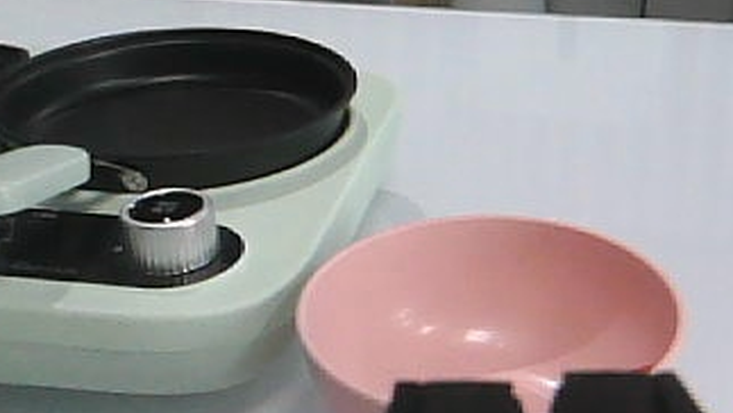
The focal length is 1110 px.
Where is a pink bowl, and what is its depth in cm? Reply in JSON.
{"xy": [514, 300], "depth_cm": 43.9}
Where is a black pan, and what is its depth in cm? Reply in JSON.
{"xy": [196, 107], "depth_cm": 55.2}
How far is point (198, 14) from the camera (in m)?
0.88
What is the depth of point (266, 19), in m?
0.87
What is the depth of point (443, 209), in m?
0.58
